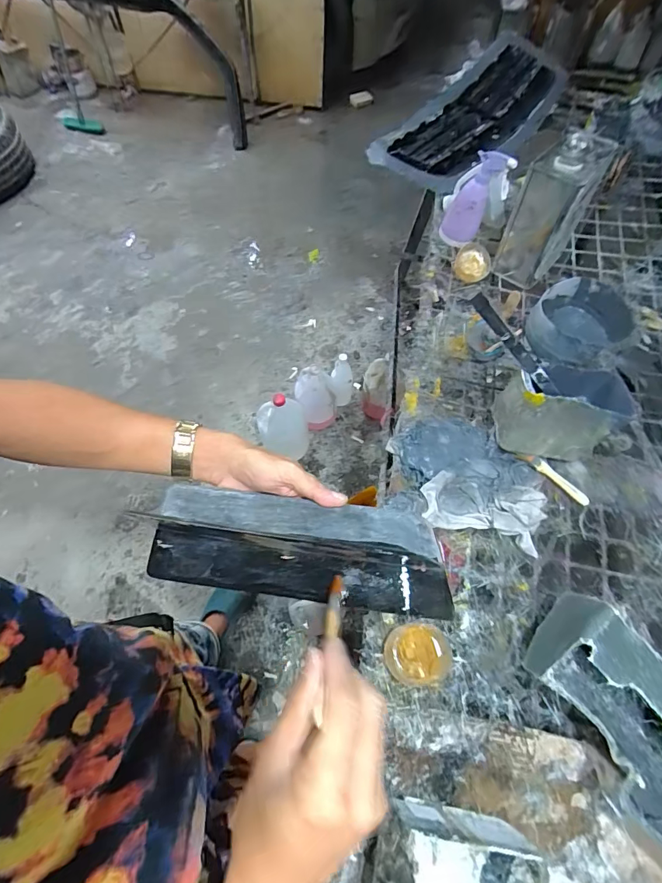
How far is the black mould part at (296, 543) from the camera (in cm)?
38.5
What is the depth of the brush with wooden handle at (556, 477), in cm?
74.2
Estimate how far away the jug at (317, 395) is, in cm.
153.1
